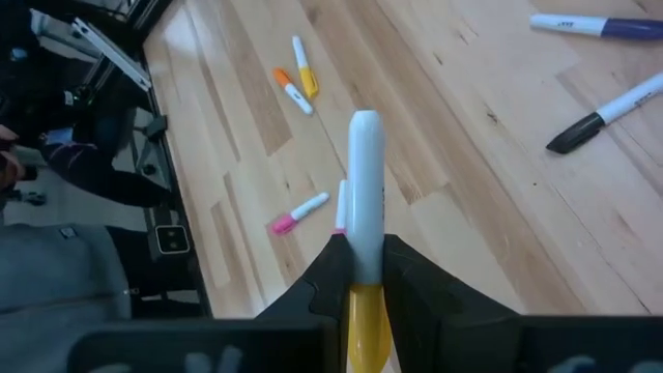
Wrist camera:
Input: How far is the point at 215,77 from where the picture was taken?
Output: 50.4 centimetres
Input: depth from camera for the point at 13,123
Output: 67.0 centimetres
Input: depth from camera for the point at 547,120
Output: 25.7 centimetres
Input: Depth of the point at 507,140 from the viewer?
Output: 27.1 centimetres
Input: Camera distance of the point at 284,254?
Output: 39.2 centimetres
Input: How far does the camera sit from the point at 421,205?
Output: 30.6 centimetres
Input: Estimate the true distance between the point at 284,254 and the point at 547,120.
Output: 29.0 centimetres
Input: distance from the point at 421,205 to the point at 507,140?
Output: 8.9 centimetres
